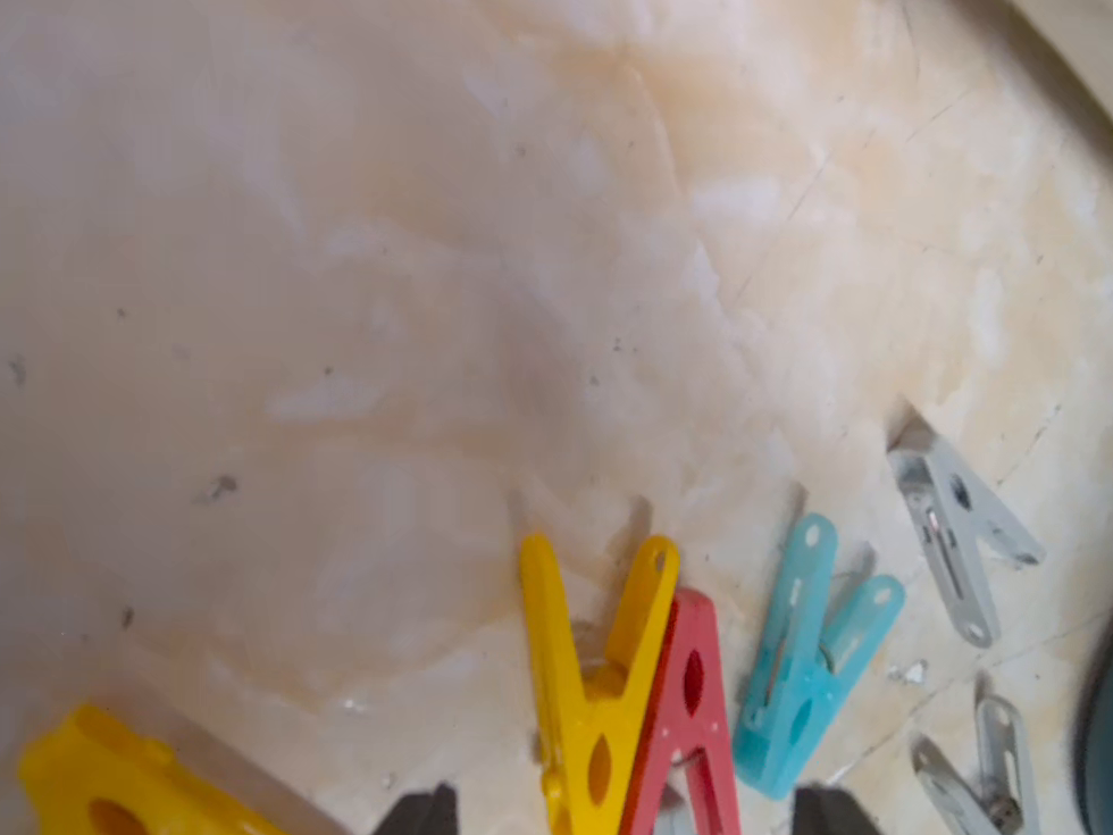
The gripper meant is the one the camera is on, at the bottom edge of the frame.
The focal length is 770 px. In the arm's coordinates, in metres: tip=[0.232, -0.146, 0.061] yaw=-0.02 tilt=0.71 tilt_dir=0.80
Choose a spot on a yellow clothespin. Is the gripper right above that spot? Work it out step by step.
Yellow clothespin: at (588, 707)
Where the gripper would land: (473, 703)
Error right in the picture ~ 0.017 m
Error up in the picture ~ -0.001 m
Picture right, in the arm's axes = (cos(yaw), sin(yaw)) = (cos(-0.02), sin(-0.02)) = (1.000, -0.020)
Picture up, in the arm's axes = (-sin(yaw), cos(yaw)) = (0.020, 1.000)
Move = error right * picture right + error up * picture up = 0.017 * (1.000, -0.020) + (-0.001) * (0.020, 1.000) = (0.017, -0.001) m
Goal = tip + move = (0.232, -0.146) + (0.017, -0.001) = (0.249, -0.147) m
Length of the move = sqrt(0.017**2 + (-0.001)**2) = 0.017 m
Lined up (within 0.02 m)? 0.017 < 0.02, so yes
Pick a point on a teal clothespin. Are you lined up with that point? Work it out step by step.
Teal clothespin: at (816, 659)
Where the gripper would land: (473, 703)
Error right in the picture ~ 0.077 m
Error up in the picture ~ -0.002 m
Picture right, in the arm's axes = (cos(yaw), sin(yaw)) = (cos(-0.02), sin(-0.02)) = (1.000, -0.020)
Picture up, in the arm's axes = (-sin(yaw), cos(yaw)) = (0.020, 1.000)
Move = error right * picture right + error up * picture up = 0.077 * (1.000, -0.020) + (-0.002) * (0.020, 1.000) = (0.077, -0.004) m
Goal = tip + move = (0.232, -0.146) + (0.077, -0.004) = (0.309, -0.150) m
Length of the move = sqrt(0.077**2 + (-0.004)**2) = 0.077 m
Lined up (within 0.02 m)? 0.077 >= 0.02, so no
